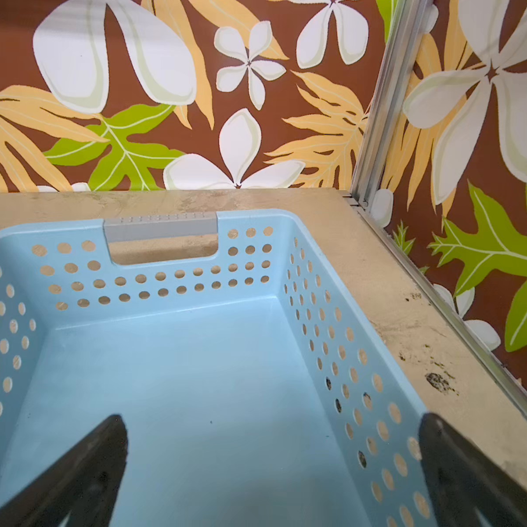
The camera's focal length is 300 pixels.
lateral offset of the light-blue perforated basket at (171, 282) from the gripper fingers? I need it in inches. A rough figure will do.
Left 3 inches
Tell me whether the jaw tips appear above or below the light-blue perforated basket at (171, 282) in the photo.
Below
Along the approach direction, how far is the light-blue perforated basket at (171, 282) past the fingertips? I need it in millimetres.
157 millimetres
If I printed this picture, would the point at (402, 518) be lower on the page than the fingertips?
Yes
